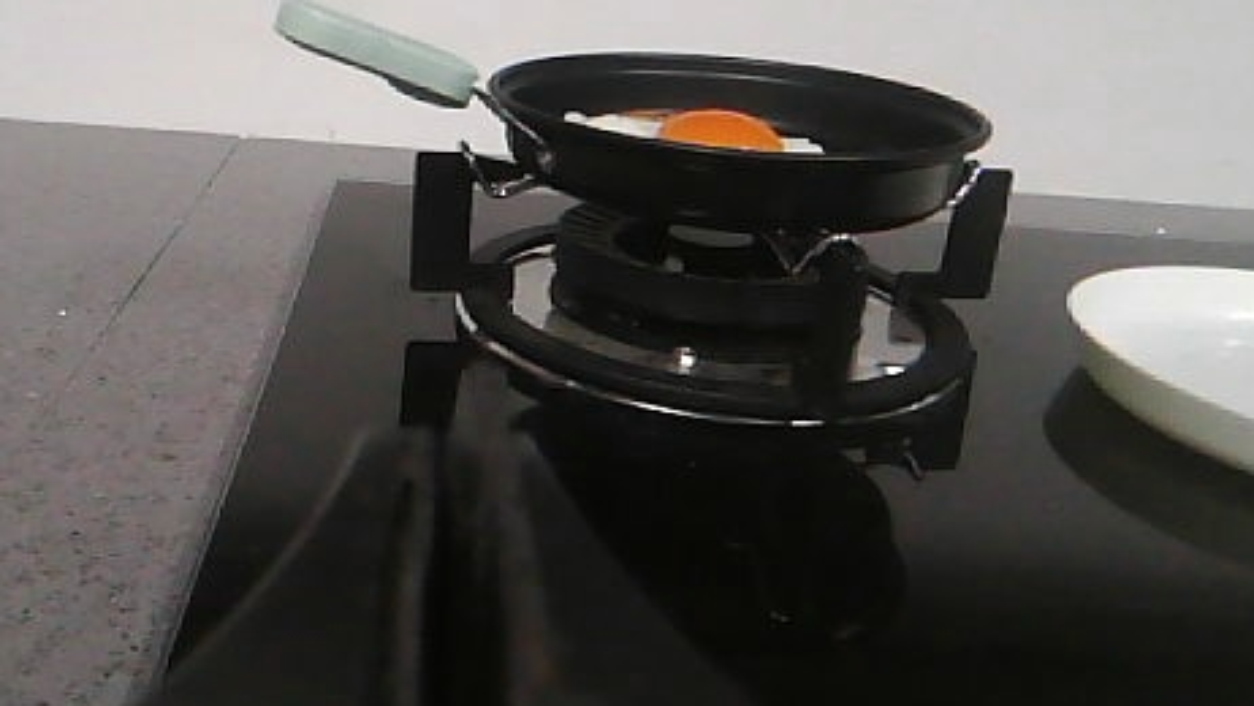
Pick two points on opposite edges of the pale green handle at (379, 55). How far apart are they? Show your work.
Physical span ≈ 6.6 cm
Edge pixels: (275, 17), (476, 92)
Apparent span = √((476 - 275)² + (92 - 17)²) = 215 px
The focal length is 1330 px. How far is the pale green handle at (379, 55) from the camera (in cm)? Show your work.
Distance from the camera = focal length · physical span / apparent span = 1330 · 6.6 / 215 = 40.8 cm
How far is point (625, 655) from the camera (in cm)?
8.0
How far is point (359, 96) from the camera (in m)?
0.736
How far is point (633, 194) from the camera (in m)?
0.396
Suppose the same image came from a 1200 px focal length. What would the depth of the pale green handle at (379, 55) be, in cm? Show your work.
Distance from the camera = focal length · physical span / apparent span = 1200 · 6.6 / 215 = 36.8 cm
